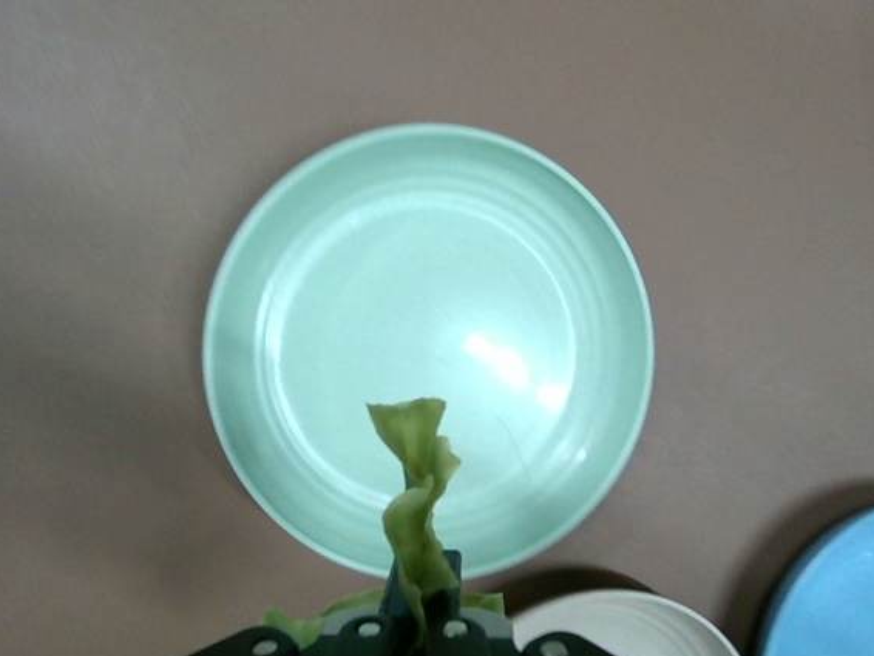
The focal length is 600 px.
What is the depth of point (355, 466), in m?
0.275
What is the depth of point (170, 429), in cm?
26.2
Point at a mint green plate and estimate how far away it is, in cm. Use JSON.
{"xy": [426, 258], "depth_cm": 27.2}
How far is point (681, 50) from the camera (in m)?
0.298
